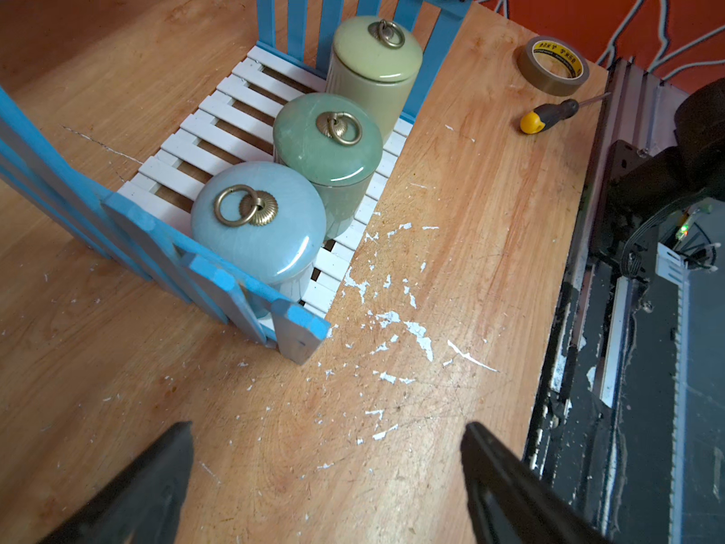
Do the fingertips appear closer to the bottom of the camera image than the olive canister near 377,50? Yes.
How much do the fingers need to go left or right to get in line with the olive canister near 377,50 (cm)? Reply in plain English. Compared with the fingertips, the olive canister near 377,50 sits off to the side by 4.4 cm to the right.
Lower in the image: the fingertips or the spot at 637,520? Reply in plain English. The spot at 637,520 is lower in the image.
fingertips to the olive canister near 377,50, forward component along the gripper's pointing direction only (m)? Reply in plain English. Moving straight along its axis, the tool tip reaches the level of the olive canister near 377,50 after 0.230 m.
